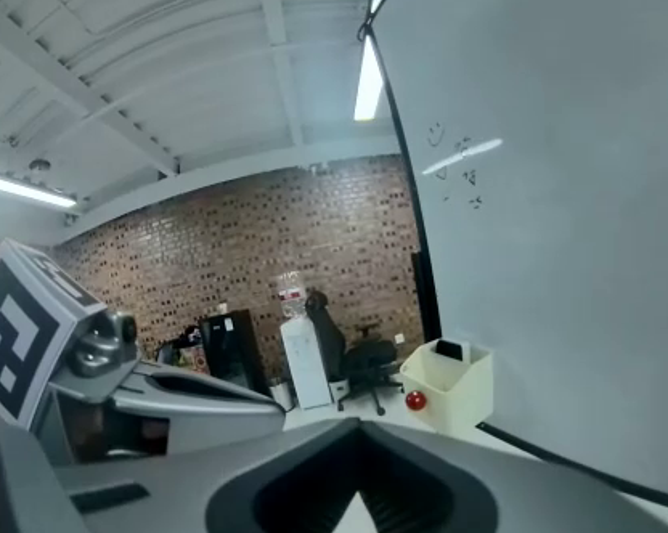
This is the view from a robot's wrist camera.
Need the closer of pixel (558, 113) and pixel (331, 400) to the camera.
For pixel (558, 113) versus pixel (331, 400), closer to the camera is pixel (558, 113).
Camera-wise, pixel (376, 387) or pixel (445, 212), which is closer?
Comparing pixel (376, 387) and pixel (445, 212), the smaller distance from the camera belongs to pixel (445, 212).
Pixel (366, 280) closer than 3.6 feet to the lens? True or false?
false
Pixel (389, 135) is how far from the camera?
The camera sees pixel (389, 135) at a depth of 9.1 feet.
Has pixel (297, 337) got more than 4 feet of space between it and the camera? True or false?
true
